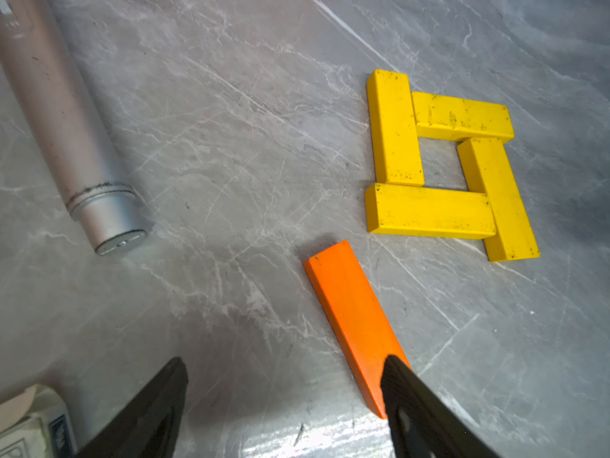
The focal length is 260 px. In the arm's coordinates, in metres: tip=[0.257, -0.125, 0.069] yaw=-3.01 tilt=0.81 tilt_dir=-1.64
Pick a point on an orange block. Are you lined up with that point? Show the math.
Orange block: at (338, 279)
Spot straight below the gripper: (266, 349)
Gap right in the image ~ 0.040 m
Gap up in the image ~ 0.037 m
Image right, in the arm's axes = (cos(yaw), sin(yaw)) = (cos(-3.01), sin(-3.01)) = (-0.991, -0.131)
Image up, in the arm's axes = (-sin(yaw), cos(yaw)) = (0.131, -0.991)
Move = gap right * image right + gap up * image up = 0.040 * (-0.991, -0.131) + 0.037 * (0.131, -0.991) = (-0.035, -0.042) m
Target = tip + move = (0.257, -0.125) + (-0.035, -0.042) = (0.222, -0.167) m
Distance to move = sqrt((-0.035)**2 + (-0.042)**2) = 0.055 m
Lined up (within 0.02 m)? 0.055 >= 0.02, so no
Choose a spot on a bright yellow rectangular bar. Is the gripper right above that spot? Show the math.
Bright yellow rectangular bar: at (406, 210)
Spot straight below the gripper: (266, 349)
Gap right in the image ~ 0.090 m
Gap up in the image ~ 0.080 m
Image right, in the arm's axes = (cos(yaw), sin(yaw)) = (cos(-3.01), sin(-3.01)) = (-0.991, -0.131)
Image up, in the arm's axes = (-sin(yaw), cos(yaw)) = (0.131, -0.991)
Move = gap right * image right + gap up * image up = 0.090 * (-0.991, -0.131) + 0.080 * (0.131, -0.991) = (-0.079, -0.091) m
Target = tip + move = (0.257, -0.125) + (-0.079, -0.091) = (0.178, -0.216) m
Distance to move = sqrt((-0.079)**2 + (-0.091)**2) = 0.121 m
Lined up (within 0.02 m)? 0.121 >= 0.02, so no
